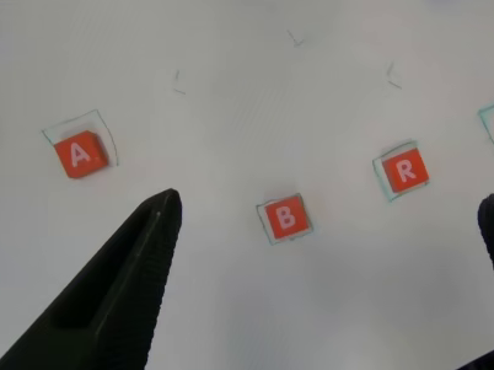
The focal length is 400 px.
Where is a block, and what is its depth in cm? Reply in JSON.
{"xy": [80, 153], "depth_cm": 31.9}
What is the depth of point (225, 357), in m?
0.35
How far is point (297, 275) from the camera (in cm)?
34.9
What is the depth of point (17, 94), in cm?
32.8
